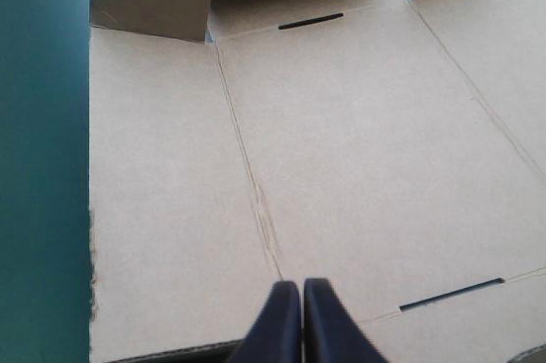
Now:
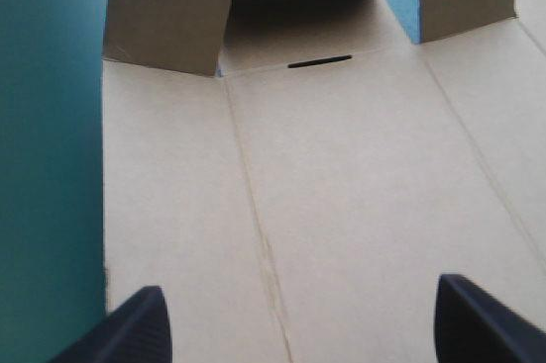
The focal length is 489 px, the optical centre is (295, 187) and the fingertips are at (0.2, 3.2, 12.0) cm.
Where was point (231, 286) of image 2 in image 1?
[222, 227]
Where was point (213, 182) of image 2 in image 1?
[203, 134]
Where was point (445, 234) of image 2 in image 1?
[445, 167]
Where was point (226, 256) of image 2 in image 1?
[217, 201]
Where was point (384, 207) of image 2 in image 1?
[381, 147]
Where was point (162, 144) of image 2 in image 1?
[149, 101]
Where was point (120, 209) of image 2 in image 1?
[105, 157]
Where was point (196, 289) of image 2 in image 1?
[185, 230]
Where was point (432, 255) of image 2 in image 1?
[432, 188]
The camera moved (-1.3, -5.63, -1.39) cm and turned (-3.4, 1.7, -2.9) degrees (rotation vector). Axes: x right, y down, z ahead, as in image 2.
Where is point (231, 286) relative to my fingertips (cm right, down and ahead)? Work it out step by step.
Same point in image 1: (222, 227)
Lens distortion: small
Without the rotation = (222, 227) rotated by (3.4, -1.7, 2.9) degrees = (206, 194)
Shift in y = 194 − 286 = -92 px
Pixels from centre = 194 − 187 = 7 px
Depth = (focal length × move down − pixels from centre × move ahead) / shift = (489 × (-5.63) − 7 × (-1.39)) / (-92) = (-2753.07 − (-9.73)) / (-92) = -2743.34 / (-92) = 29.8 cm
Right of the camera = (x − centre x) × depth / focal length = (231 − 295) × 29.8 / 489 = -3.9 cm
Down from the camera = (y − centre y) × depth / focal length = (286 − 187) × 29.8 / 489 = 6.0 cm
Offset = (right, down, depth) − fingertips = (-3.9, 6.0, 29.8) − (0.2, 3.2, 12.0) = (-4.1, 2.8, 17.8) cm
Is that point where the fingertips would close? no
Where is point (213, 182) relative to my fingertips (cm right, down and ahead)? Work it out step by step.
Same point in image 1: (203, 134)
Lens distortion: small
Without the rotation = (203, 134) rotated by (3.4, -1.7, 2.9) degrees = (191, 99)
Shift in y = 99 − 182 = -83 px
Pixels from centre = 99 − 187 = -88 px
Depth = (focal length × move down − pixels from centre × move ahead) / shift = (489 × (-5.63) − (-88) × (-1.39)) / (-83) = (-2753.07 − 122.32) / (-83) = -2875.39 / (-83) = 34.6 cm
Right of the camera = (x − centre x) × depth / focal length = (213 − 295) × 34.6 / 489 = -5.8 cm
Down from the camera = (y − centre y) × depth / focal length = (182 − 187) × 34.6 / 489 = -0.4 cm
Offset = (right, down, depth) − fingertips = (-5.8, -0.4, 34.6) − (0.2, 3.2, 12.0) = (-6.0, -3.6, 22.6) cm
Is that point where the fingertips would close? no
